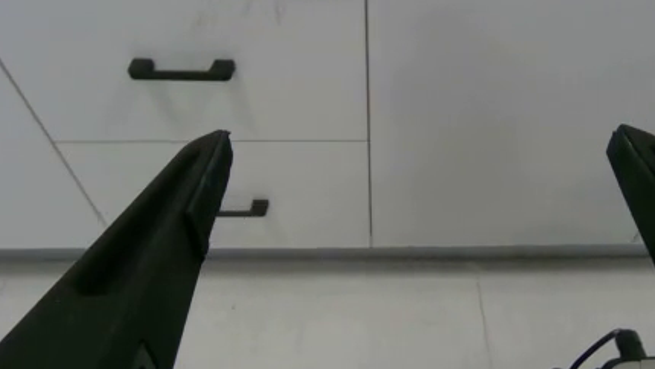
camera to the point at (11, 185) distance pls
700 millimetres
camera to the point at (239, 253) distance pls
865 millimetres
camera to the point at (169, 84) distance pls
555 millimetres
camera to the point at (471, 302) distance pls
786 millimetres
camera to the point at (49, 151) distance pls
647 millimetres
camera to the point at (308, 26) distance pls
489 millimetres
